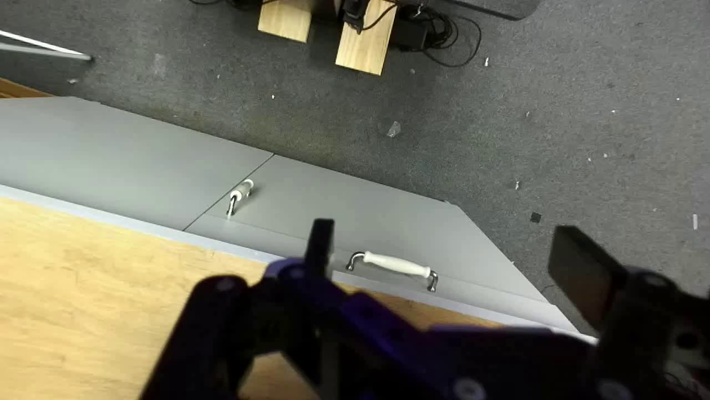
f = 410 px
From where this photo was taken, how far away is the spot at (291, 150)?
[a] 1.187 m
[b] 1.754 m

[a]

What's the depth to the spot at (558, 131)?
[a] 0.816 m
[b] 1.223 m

[b]

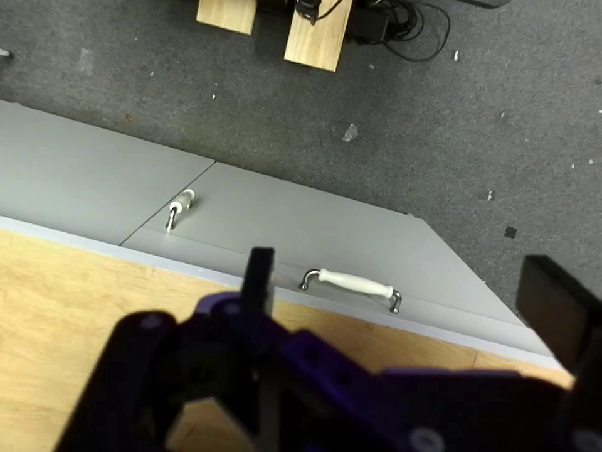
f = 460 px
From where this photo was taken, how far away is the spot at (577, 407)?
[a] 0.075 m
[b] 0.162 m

[a]

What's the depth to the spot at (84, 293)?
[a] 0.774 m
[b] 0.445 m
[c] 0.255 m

[b]

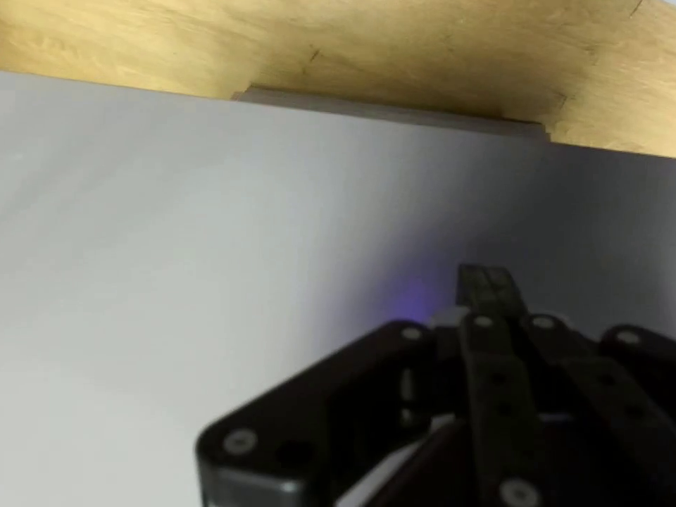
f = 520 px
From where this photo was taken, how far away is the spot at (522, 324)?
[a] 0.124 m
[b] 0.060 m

[a]

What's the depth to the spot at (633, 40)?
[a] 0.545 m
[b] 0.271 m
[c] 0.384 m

[a]

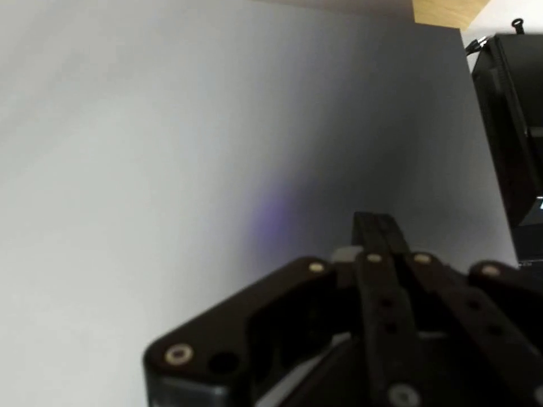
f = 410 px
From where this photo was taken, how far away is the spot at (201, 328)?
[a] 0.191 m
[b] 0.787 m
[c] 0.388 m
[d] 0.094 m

[d]

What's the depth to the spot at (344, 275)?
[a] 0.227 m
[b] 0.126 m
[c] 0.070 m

[b]

